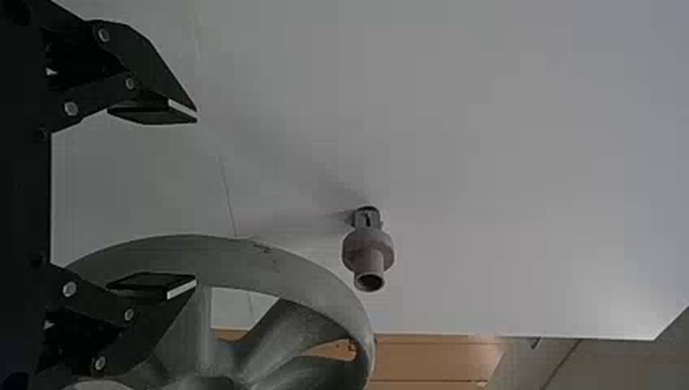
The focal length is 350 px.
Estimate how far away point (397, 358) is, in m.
1.54
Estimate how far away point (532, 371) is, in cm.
190.2
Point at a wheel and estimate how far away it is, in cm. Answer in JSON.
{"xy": [309, 281], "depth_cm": 24.6}
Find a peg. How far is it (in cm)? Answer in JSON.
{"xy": [368, 251], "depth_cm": 43.6}
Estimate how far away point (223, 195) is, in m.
0.50
